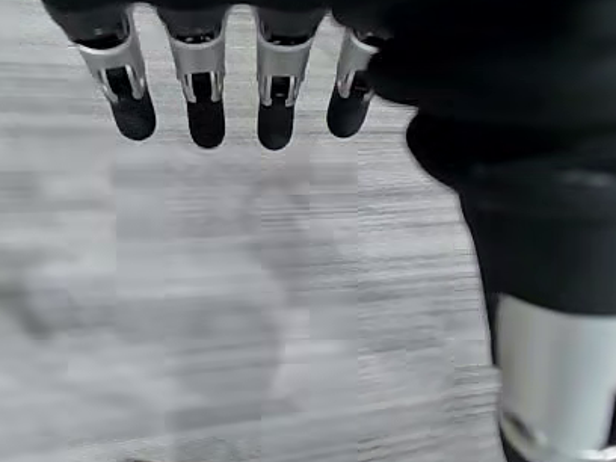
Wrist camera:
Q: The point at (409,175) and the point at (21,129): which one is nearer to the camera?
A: point at (21,129)
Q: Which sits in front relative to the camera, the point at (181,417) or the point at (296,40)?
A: point at (296,40)
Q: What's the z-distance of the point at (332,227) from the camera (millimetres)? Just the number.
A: 693
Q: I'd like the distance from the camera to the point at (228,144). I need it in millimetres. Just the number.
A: 651
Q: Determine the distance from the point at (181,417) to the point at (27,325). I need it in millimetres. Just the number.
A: 220
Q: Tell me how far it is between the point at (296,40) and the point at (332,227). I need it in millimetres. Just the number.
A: 565
